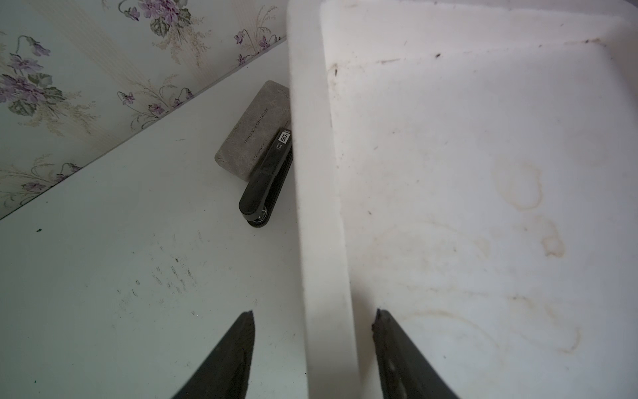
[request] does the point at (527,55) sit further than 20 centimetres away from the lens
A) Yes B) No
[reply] B
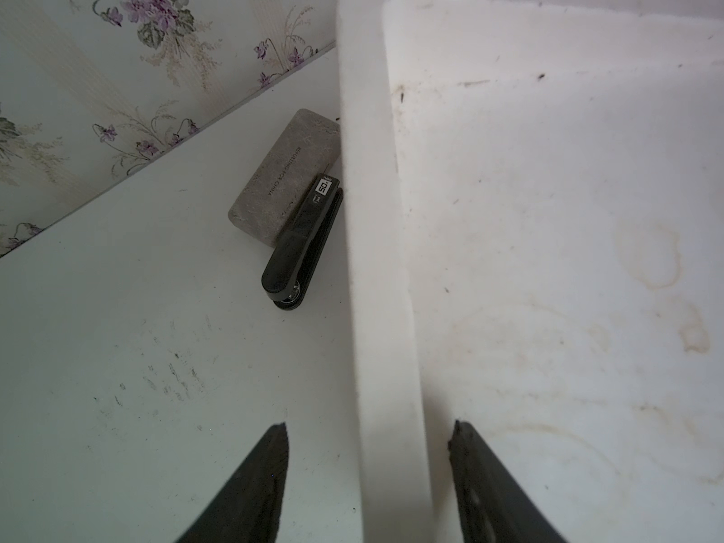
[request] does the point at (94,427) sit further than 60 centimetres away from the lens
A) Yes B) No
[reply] B
